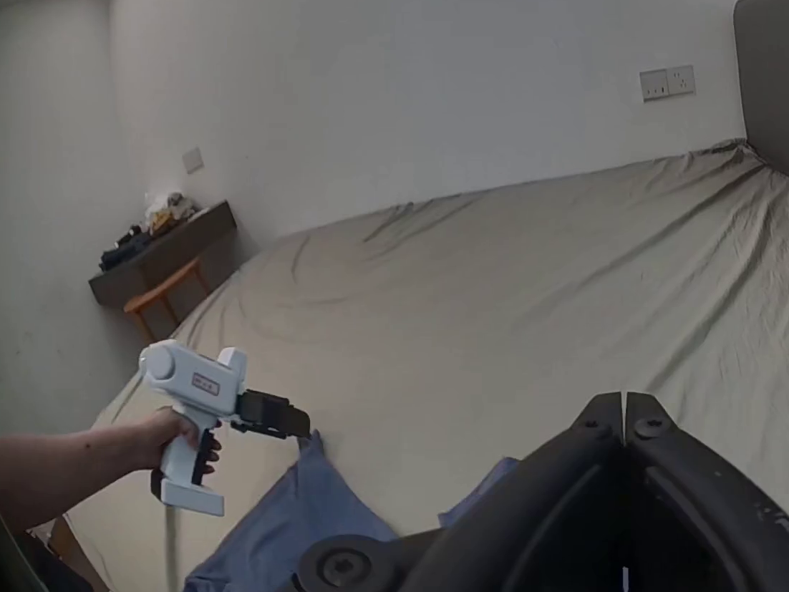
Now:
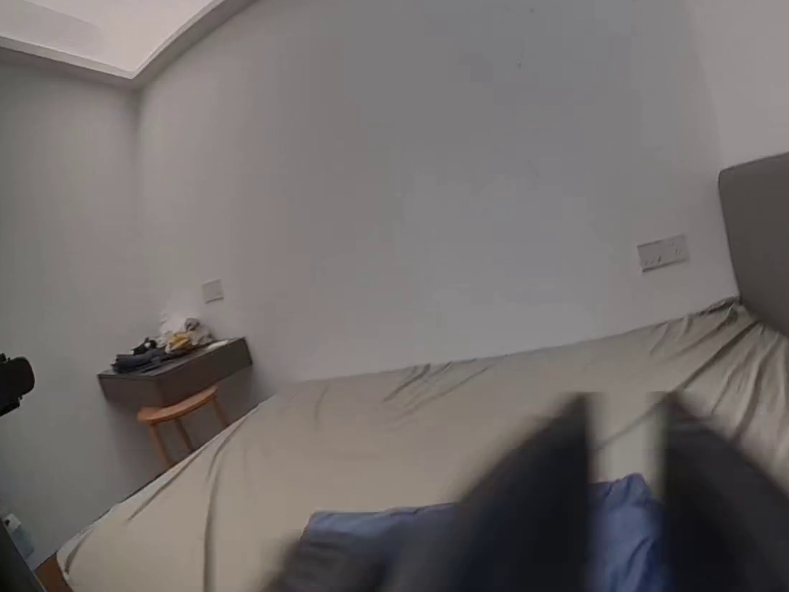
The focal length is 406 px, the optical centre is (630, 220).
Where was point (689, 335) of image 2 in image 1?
[689, 172]
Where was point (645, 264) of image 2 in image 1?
[647, 93]
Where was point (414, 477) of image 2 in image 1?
[384, 321]
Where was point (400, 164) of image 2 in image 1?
out of view
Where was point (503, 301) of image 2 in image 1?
[490, 132]
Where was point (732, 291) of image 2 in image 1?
[740, 132]
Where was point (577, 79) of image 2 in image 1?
out of view
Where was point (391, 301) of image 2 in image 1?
[372, 140]
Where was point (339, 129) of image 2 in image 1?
out of view
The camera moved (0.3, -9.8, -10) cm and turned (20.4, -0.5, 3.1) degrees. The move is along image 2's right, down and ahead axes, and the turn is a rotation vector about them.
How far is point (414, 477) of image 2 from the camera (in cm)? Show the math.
In image 1: (384, 321)
Lens distortion: too large to triangulate
Depth by eye ≈ 68.4 cm
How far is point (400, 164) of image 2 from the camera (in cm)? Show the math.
In image 1: out of view, so can't triangulate
Depth by eye ≈ 137.9 cm
